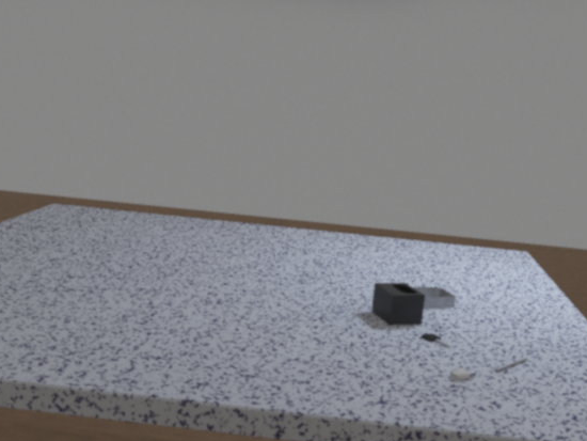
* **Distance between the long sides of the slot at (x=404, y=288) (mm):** 23
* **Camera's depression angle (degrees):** 10
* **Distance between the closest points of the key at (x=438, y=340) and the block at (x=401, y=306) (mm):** 45
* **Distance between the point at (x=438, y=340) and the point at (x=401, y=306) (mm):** 75
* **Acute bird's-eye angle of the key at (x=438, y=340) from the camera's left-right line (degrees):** 58
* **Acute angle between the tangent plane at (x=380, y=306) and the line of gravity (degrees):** 0
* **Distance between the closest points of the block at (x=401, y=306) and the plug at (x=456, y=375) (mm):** 171
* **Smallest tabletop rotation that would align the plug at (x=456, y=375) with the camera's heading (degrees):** 54
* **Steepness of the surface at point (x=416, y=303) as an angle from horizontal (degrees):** 90
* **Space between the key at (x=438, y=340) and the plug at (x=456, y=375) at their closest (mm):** 83
